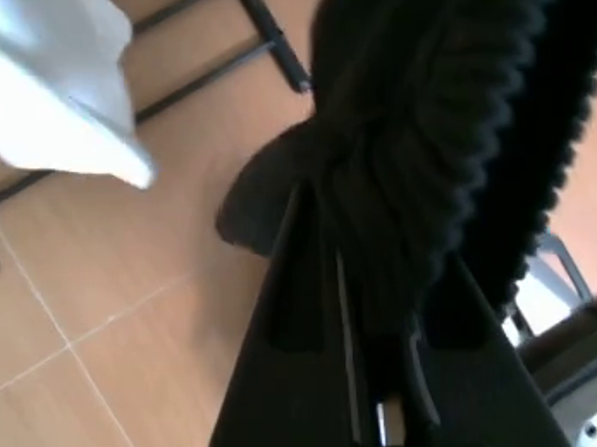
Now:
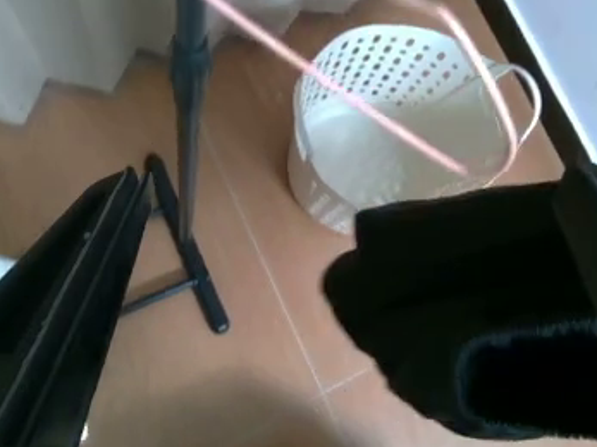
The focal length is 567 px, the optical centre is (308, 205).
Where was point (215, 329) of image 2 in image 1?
[297, 88]
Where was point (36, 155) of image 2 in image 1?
out of view
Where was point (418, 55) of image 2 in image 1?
out of view
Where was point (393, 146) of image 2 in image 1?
out of view
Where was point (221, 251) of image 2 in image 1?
[292, 14]
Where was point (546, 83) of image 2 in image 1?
out of view
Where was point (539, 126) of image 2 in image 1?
out of view
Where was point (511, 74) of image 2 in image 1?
out of view
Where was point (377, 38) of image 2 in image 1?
out of view
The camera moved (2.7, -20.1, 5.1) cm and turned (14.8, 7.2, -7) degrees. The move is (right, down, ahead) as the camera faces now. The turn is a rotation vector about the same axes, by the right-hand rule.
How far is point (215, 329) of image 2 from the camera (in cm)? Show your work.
Same point in image 1: (297, 88)
Lens distortion: small
Without the rotation = (297, 88) rotated by (-14.8, -7.2, 7) degrees = (231, 231)
Shift in y = 231 - 329 = -98 px
Pixels from centre = 231 - 205 = 26 px
Depth = (focal length * move down - pixels from centre * move ahead) / shift = (567 * (-20.1) - 26 * 5.1) / (-98) = (-11396.7 - 132.6) / (-98) = -11529.3 / (-98) = 117.6 cm
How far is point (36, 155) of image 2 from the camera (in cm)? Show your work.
Same point in image 1: out of view, so can't triangulate
Estimated depth ≈ 118.1 cm
